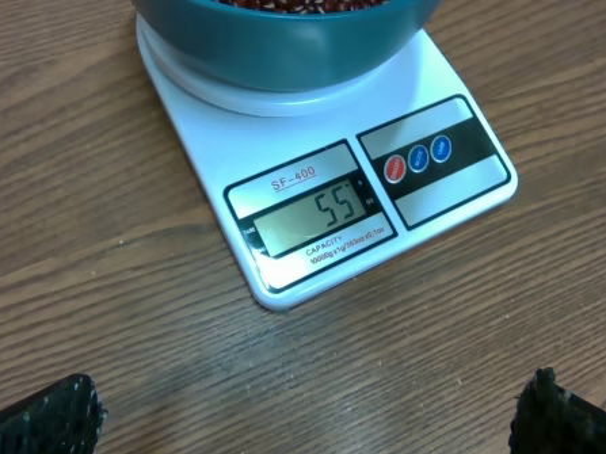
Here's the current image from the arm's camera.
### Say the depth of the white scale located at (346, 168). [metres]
0.217 metres

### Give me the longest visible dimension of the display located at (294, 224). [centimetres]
5.0 centimetres

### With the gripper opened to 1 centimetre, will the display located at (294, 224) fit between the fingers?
no

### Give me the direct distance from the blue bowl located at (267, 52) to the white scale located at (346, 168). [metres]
0.072 metres

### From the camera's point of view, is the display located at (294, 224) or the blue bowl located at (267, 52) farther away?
the display

